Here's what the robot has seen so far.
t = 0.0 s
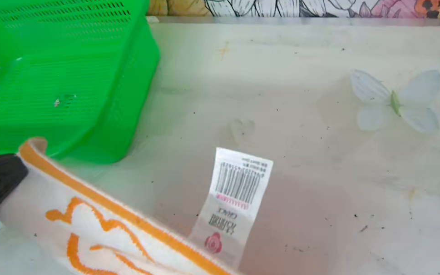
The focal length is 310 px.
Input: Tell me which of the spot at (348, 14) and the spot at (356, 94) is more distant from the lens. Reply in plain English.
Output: Probably the spot at (348, 14).
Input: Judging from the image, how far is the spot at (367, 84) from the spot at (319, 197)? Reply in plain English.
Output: Straight line: 6 inches.
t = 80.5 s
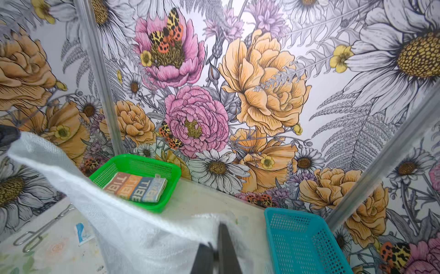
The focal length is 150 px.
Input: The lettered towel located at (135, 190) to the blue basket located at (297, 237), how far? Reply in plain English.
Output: It comes to 30 inches.
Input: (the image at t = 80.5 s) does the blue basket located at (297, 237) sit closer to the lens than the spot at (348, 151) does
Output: no
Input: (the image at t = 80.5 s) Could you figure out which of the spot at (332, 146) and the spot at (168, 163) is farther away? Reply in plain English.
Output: I think the spot at (168, 163).
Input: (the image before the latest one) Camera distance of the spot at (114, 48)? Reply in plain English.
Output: 21 inches, roughly.
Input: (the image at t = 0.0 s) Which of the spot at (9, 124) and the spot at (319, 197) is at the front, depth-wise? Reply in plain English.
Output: The spot at (319, 197) is in front.
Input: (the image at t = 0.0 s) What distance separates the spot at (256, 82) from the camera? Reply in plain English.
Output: Roughly 16 inches.
